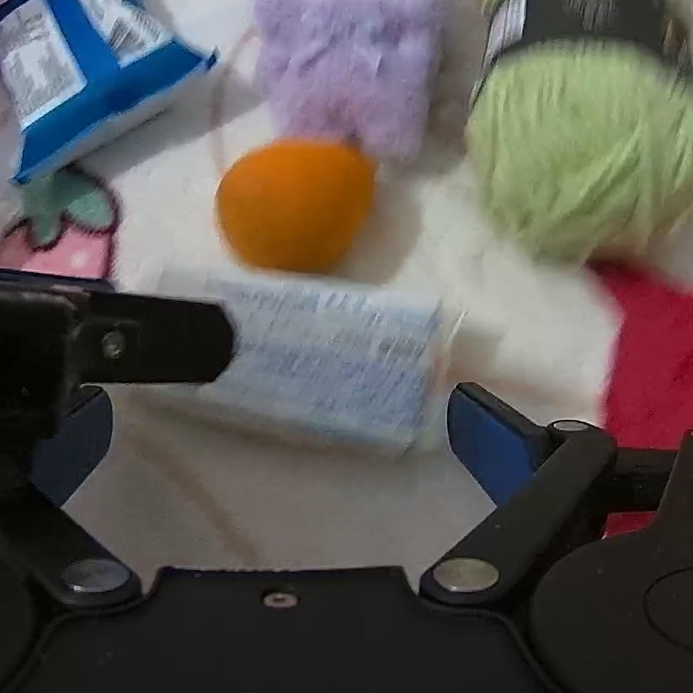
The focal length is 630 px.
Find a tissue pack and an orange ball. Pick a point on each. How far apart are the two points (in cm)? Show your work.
Tissue pack: pixel (334, 368), depth ≈ 16.1 cm
Orange ball: pixel (296, 205), depth ≈ 18.0 cm
Difference across the image ≈ 4.5 cm
Depth difference = 18.0 - 16.1 = 1.9 cm
Total distance = √(difference across the image² + depth difference²) = √(4.5² + 1.9²) = 4.9 cm
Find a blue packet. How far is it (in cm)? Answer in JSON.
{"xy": [89, 66], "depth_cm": 22.0}
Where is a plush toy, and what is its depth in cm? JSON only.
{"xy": [350, 47], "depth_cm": 20.2}
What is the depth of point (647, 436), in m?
0.154
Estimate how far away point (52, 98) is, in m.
0.214
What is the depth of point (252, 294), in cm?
17.4
